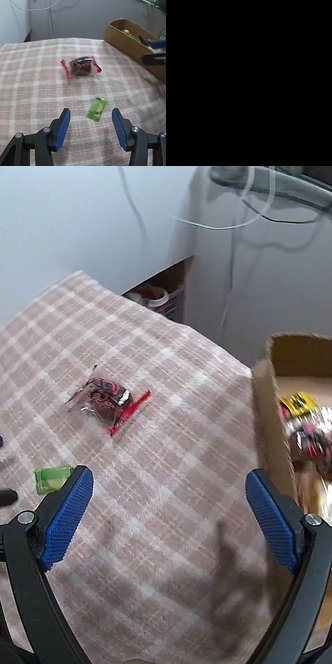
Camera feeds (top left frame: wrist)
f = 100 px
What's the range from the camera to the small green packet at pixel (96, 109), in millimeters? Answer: Maybe 174 millimeters.
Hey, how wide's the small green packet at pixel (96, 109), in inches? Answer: Around 0.9 inches, I'd say.
